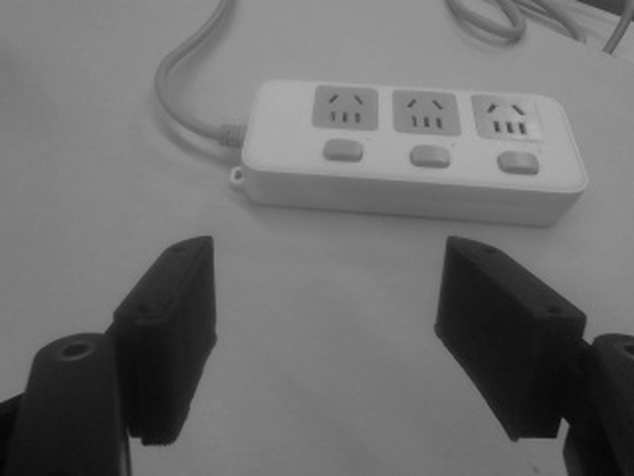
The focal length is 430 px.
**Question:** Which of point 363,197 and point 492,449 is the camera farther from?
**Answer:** point 363,197

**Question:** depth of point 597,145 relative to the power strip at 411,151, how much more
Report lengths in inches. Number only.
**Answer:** 2.0

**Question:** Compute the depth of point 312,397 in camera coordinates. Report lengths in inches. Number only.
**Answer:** 7.0

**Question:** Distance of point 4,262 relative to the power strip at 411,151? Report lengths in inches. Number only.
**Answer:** 8.3

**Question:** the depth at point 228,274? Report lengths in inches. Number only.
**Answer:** 8.1

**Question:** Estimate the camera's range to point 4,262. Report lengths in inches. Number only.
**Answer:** 8.1

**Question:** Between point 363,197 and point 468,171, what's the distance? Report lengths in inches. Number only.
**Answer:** 2.0

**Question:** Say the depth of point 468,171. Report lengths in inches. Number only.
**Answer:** 8.2

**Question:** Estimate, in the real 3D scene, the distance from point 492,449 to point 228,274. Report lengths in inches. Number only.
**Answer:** 5.2

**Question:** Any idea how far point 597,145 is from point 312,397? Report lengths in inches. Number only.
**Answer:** 8.8

